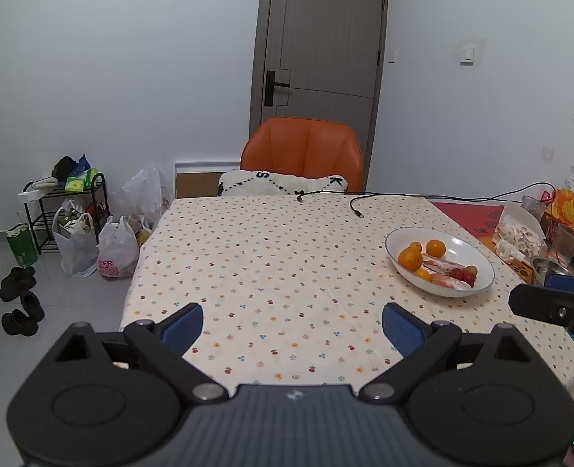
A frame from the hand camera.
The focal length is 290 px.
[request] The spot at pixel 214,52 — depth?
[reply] 152.0 centimetres
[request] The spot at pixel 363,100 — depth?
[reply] 185.2 centimetres
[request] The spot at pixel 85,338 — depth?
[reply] 7.2 centimetres
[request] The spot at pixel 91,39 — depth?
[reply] 124.6 centimetres
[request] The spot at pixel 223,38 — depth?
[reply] 148.8 centimetres
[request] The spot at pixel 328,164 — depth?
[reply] 112.6 centimetres
